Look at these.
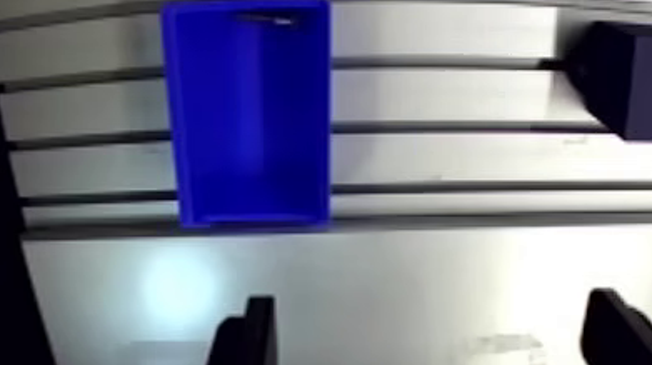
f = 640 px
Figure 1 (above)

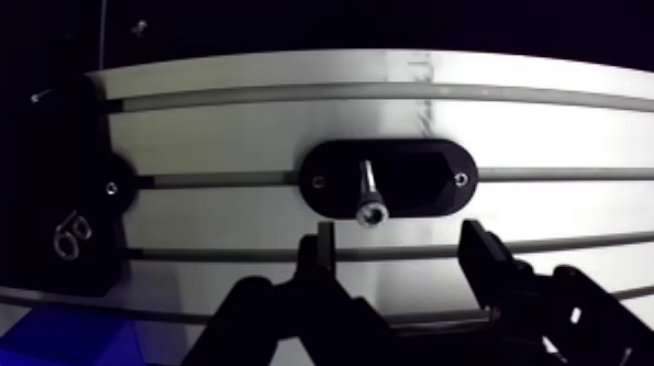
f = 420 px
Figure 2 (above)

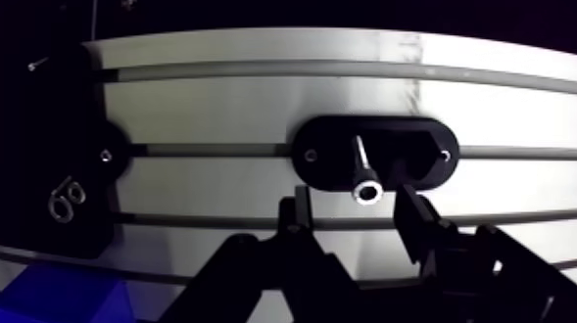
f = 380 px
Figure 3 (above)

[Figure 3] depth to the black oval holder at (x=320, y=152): 21.8 cm
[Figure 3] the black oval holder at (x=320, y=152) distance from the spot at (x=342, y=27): 7.4 cm
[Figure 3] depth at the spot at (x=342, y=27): 20.7 cm
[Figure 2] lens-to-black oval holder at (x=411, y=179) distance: 23.7 cm
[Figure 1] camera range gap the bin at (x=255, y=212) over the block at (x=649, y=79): 7.7 cm
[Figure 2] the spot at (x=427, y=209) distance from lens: 24.1 cm
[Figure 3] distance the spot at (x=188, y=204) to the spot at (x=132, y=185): 4.1 cm
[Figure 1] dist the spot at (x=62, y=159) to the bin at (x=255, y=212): 16.7 cm
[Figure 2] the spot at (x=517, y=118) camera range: 23.7 cm
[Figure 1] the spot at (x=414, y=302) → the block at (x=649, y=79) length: 26.3 cm
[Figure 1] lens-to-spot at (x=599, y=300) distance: 15.8 cm
